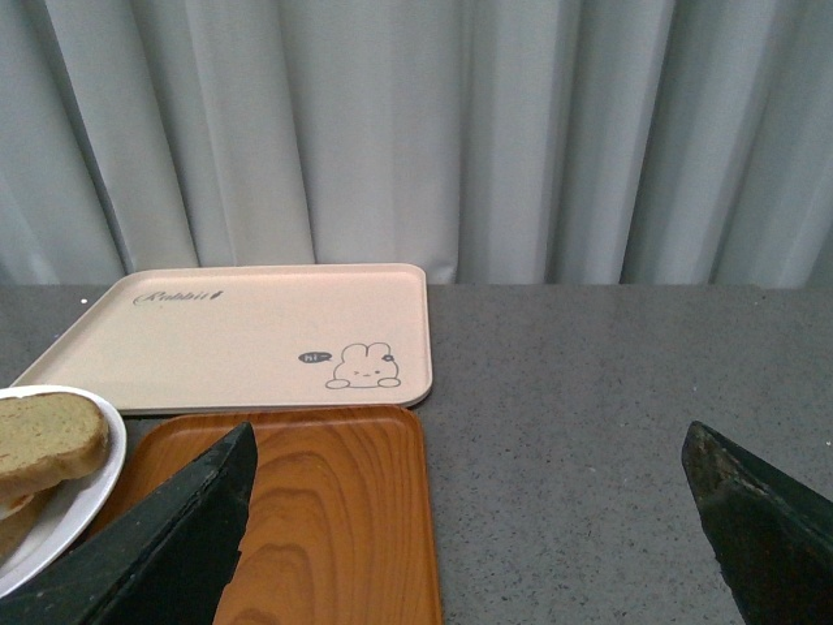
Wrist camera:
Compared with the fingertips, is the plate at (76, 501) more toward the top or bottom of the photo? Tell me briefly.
The plate at (76, 501) is nearer the bottom of the photo than the fingertips.
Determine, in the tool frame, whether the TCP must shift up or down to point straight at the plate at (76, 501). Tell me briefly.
You'd move down.
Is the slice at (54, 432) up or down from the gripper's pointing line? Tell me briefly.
Move down.
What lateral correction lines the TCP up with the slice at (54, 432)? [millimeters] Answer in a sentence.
Measured sideways from the fingers, the position of the slice at (54, 432) is 255 millimeters to the left.
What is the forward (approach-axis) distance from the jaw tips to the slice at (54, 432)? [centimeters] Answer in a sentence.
The gripper's remaining advance to be level with the slice at (54, 432) is 18.5 centimeters.
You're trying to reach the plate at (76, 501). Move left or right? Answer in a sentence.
Horizontally, the plate at (76, 501) is offset from the gripper to the left.
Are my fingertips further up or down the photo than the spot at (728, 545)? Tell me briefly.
In the photo, the fingertips appear further up.
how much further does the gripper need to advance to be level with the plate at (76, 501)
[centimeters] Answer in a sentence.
Only counting the approach direction, the plate at (76, 501) is forward of the fingertip plane by 15.8 centimeters.
